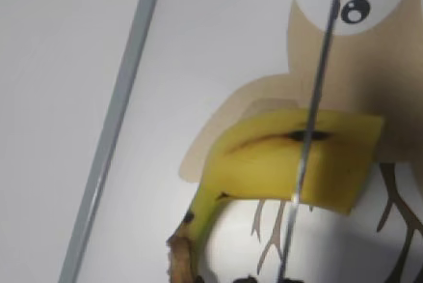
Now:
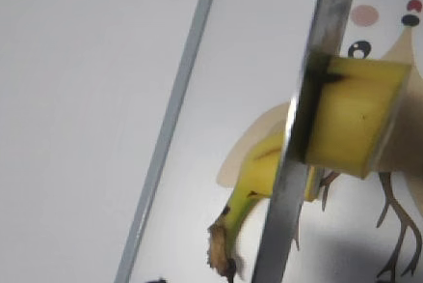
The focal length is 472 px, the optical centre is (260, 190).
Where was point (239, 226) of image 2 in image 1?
[207, 234]
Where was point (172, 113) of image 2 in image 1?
[124, 90]
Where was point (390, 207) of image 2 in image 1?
[394, 206]
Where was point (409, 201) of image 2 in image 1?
[416, 198]
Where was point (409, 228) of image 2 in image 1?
[416, 232]
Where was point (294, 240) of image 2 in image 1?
[275, 247]
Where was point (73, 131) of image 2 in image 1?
[2, 113]
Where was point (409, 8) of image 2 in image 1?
out of view
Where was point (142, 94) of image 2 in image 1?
[86, 66]
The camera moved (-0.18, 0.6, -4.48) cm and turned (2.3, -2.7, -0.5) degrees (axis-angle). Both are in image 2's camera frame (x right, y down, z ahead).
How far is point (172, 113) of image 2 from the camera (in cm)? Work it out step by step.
Same point in image 1: (124, 90)
Lens distortion: small
Without the rotation = (124, 90) rotated by (-2.3, 2.7, 0.5) degrees = (149, 110)
Shift in x = 149 - 172 = -23 px
Pixels from centre = 149 - 260 = -111 px
Depth = (focal length * move right - pixels from centre * move ahead) / shift = (472 * (-0.18) - (-111) * (-4.48)) / (-23) = (-84.96 - 497.28) / (-23) = -582.24 / (-23) = 25.3 cm
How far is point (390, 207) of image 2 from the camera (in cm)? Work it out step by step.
Same point in image 1: (394, 206)
Lens distortion: small
Without the rotation = (394, 206) rotated by (-2.3, 2.7, 0.5) degrees = (418, 227)
Shift in x = 418 - 390 = 28 px
Pixels from centre = 418 - 260 = 158 px
Depth = (focal length * move right - pixels from centre * move ahead) / shift = (472 * (-0.18) - 158 * (-4.48)) / 28 = (-84.96 - (-707.84)) / 28 = 622.88 / 28 = 22.2 cm
